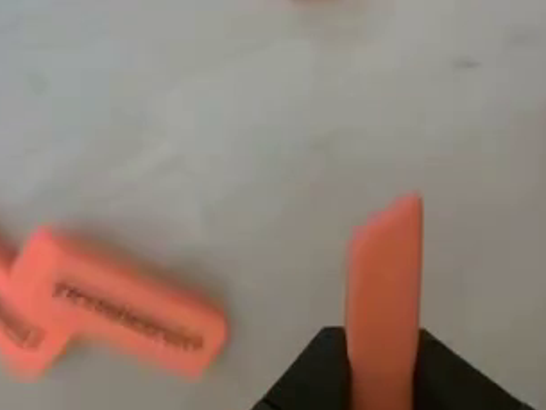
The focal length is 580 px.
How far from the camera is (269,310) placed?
0.17 metres

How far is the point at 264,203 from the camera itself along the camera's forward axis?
0.17 metres

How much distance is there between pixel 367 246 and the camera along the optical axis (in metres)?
0.09

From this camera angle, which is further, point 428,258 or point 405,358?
point 428,258

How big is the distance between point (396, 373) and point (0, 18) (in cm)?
14.6

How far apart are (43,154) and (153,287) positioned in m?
0.05

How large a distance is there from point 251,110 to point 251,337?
0.07 m

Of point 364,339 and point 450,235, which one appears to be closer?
point 364,339

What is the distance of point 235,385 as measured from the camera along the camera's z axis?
0.17m

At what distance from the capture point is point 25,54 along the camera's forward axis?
0.554ft

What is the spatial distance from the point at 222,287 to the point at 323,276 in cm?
3.0

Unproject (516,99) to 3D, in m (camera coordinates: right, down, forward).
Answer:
(0.069, -0.030, 0.162)

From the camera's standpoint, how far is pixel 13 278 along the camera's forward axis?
0.523 ft

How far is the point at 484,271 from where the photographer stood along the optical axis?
166 mm

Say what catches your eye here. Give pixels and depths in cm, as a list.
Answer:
- orange stick (380, 346): 8.8 cm

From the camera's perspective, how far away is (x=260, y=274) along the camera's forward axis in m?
0.17

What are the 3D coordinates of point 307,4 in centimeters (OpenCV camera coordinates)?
(1.0, -5.5, 16.4)
